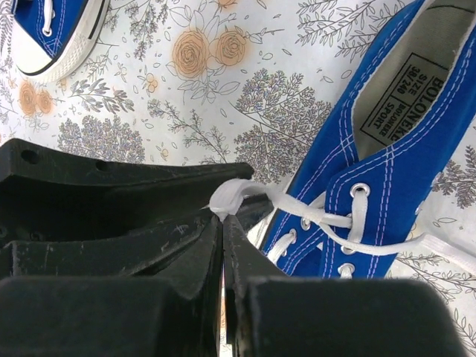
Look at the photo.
[request] Lateral offset direction of the blue sneaker at [427, 77] relative to the TCP: left or right?
[reply] Right
[request] Estimate how much forward motion is left before the fingertips draw even with the blue sneaker at [427, 77].
[reply] 2.9 in
[request] Horizontally speaking, is the shoe at [56, 26] right of the tool tip? Reply YES or NO.
[reply] NO
[request] Along the line the hand is pointing, how far ahead of the fingertips does the shoe at [56, 26] lie?
[reply] 9.4 in
